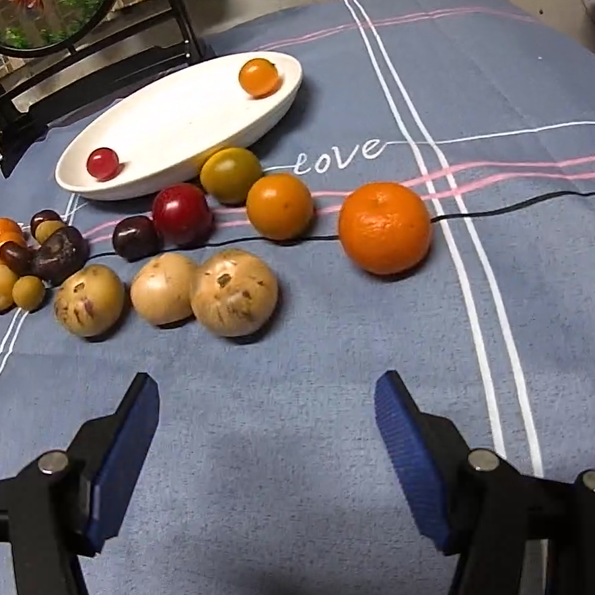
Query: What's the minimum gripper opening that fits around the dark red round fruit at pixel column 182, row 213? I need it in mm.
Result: 35
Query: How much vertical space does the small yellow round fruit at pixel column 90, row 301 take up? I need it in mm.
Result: 24
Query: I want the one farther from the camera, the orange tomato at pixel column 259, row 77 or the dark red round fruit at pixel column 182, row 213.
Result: orange tomato
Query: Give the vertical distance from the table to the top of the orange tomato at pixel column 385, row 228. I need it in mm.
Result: 29
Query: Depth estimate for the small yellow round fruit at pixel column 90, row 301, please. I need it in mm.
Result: 219
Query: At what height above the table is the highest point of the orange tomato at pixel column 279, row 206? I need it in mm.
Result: 26
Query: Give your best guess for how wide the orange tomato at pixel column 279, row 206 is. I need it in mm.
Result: 37
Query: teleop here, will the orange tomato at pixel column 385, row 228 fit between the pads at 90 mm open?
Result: yes
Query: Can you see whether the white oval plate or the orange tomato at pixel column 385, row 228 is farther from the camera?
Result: white oval plate
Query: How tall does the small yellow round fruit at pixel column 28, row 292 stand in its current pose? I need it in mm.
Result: 16
